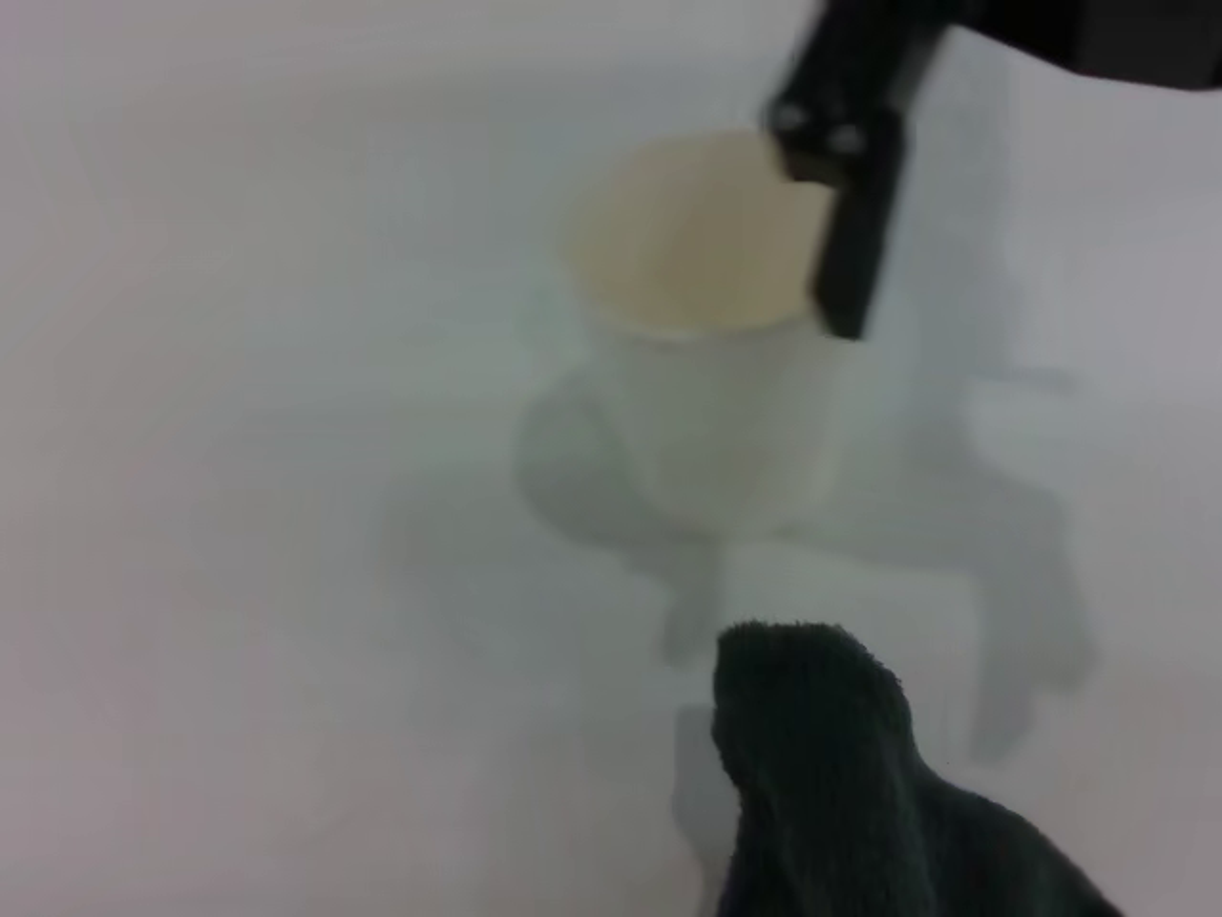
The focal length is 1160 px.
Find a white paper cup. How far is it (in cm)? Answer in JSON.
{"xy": [690, 249], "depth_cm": 27.0}
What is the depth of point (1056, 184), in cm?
36.9
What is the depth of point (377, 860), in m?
0.249
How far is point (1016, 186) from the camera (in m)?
0.371
